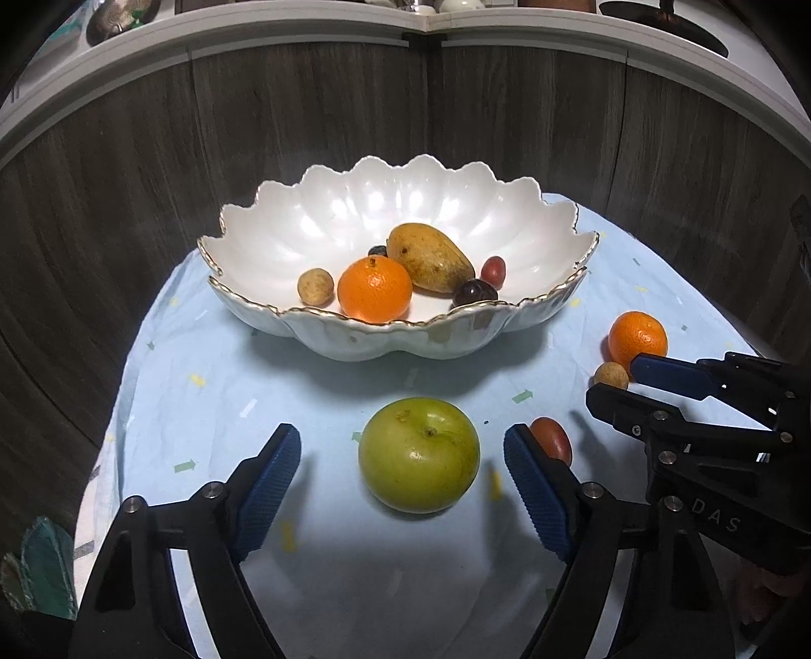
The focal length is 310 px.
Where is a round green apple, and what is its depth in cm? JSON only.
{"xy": [419, 455], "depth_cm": 10.1}
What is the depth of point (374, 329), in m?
0.119
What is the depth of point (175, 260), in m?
0.335
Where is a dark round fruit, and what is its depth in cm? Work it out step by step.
Location: (470, 293)
Edges: (453, 295), (494, 288)
Size in pixels = √((494 - 453)² + (295 - 288)²) = 42 px
Real size ≈ 2.6 cm
Distance from the camera = focal length × real size / size in pixels = 310 × 2.6 / 42 = 19.2 cm
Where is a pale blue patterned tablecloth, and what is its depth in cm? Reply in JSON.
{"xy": [212, 386], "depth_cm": 16.8}
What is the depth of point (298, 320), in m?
0.113
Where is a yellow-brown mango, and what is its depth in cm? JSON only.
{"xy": [430, 256], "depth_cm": 20.0}
